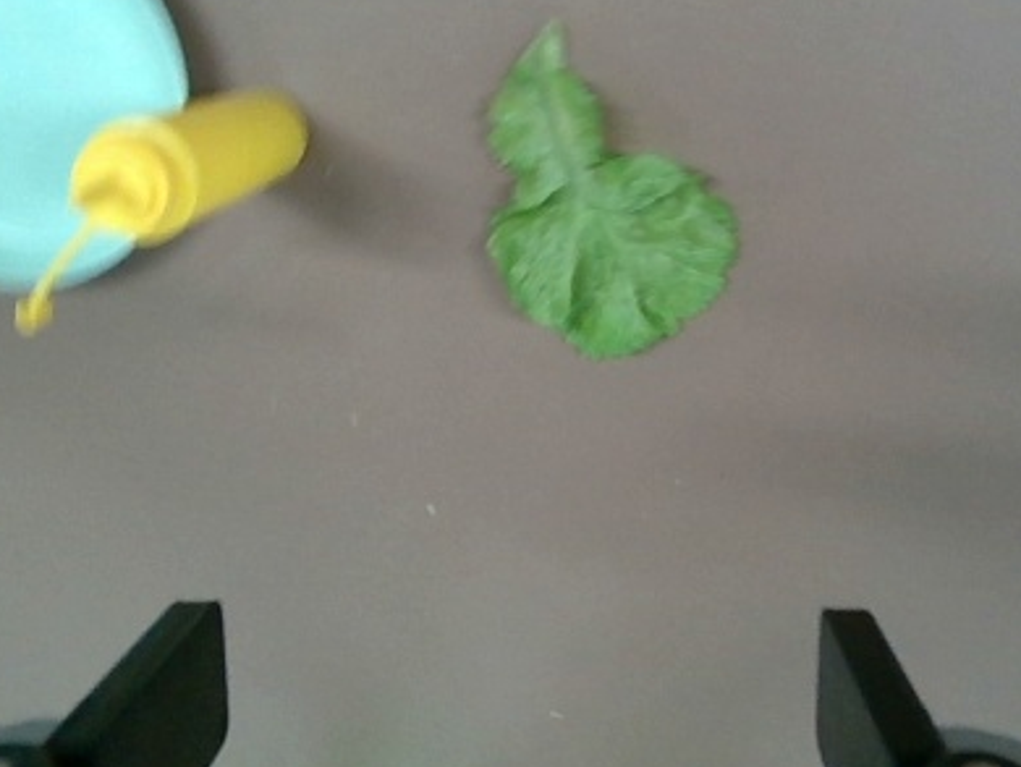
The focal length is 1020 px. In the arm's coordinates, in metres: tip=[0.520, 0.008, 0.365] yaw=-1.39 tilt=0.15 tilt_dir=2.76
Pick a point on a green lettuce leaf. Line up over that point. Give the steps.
Green lettuce leaf: at (611, 247)
Going straight down, the gripper lands at: (624, 213)
Offset right in the image ≈ -0.007 m
Offset up in the image ≈ -0.018 m
Image right, in the arm's axes = (cos(yaw), sin(yaw)) = (cos(-1.39), sin(-1.39)) = (0.180, -0.984)
Image up, in the arm's axes = (-sin(yaw), cos(yaw)) = (0.984, 0.180)
Move = offset right × image right + offset up × image up = -0.007 × (0.180, -0.984) + (-0.018) × (0.984, 0.180) = (-0.019, 0.004) m
Goal = tip + move = (0.520, 0.008) + (-0.019, 0.004) = (0.501, 0.012) m
Length of the move = √((-0.019)² + 0.004²) = 0.019 m
Lined up before moving (within 0.02 m)? 0.019 < 0.02, so yes
